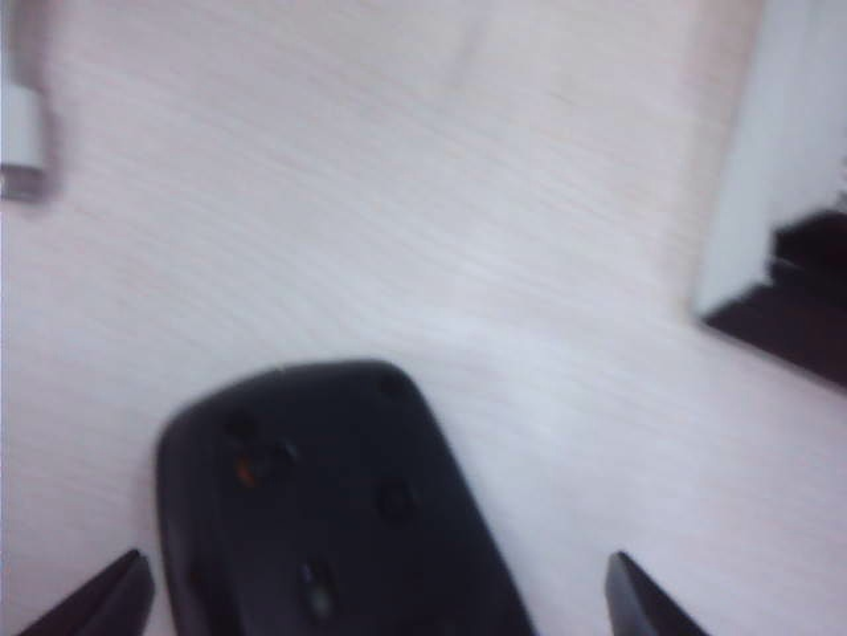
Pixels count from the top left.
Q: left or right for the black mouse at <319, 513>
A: left
